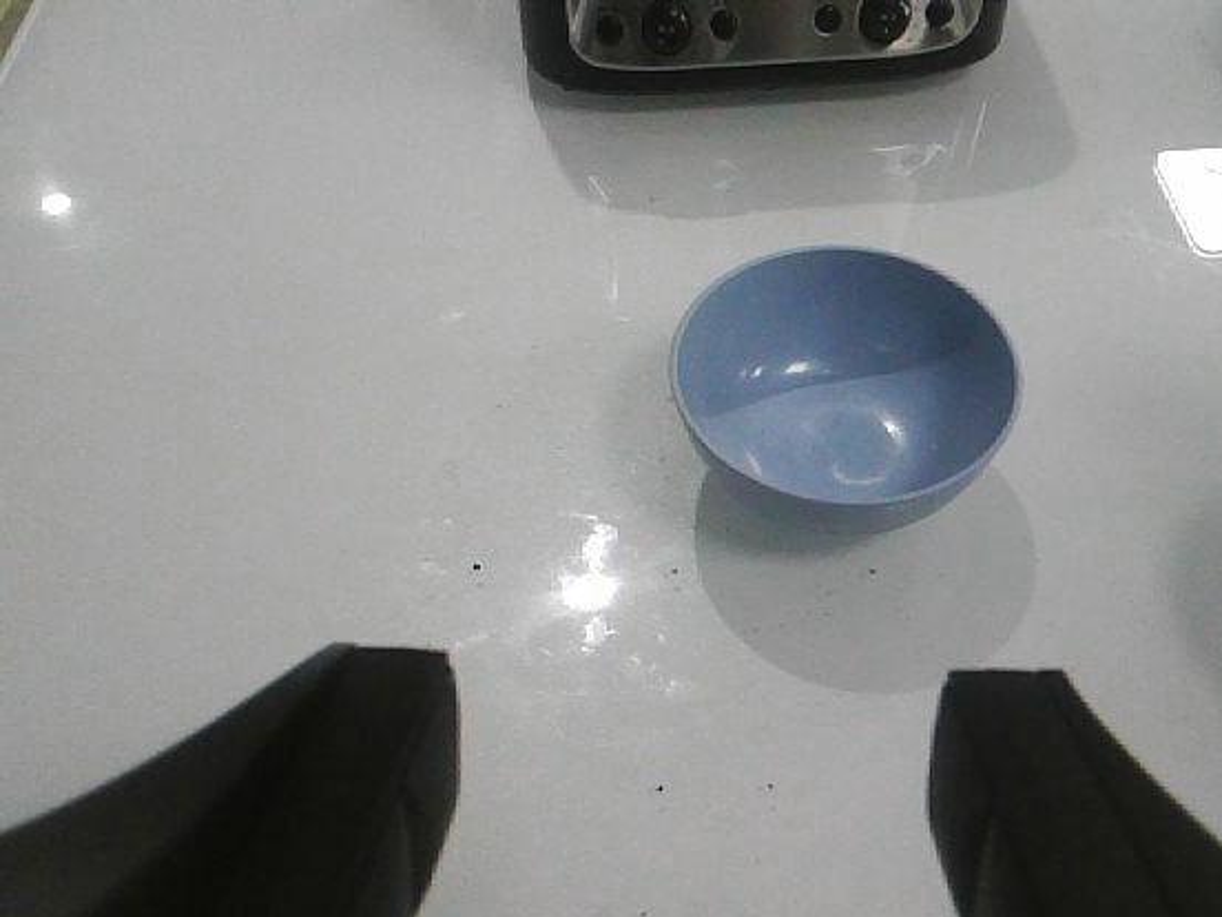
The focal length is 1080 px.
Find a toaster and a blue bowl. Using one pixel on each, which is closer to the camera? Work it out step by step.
Toaster: at (612, 45), depth ≈ 58.2 cm
Blue bowl: at (844, 377), depth ≈ 47.9 cm
Compare the depths: 47.9 < 58.2
Closer: blue bowl
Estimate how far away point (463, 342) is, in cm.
50.5
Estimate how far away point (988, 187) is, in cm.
56.7
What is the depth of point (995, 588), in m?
0.422
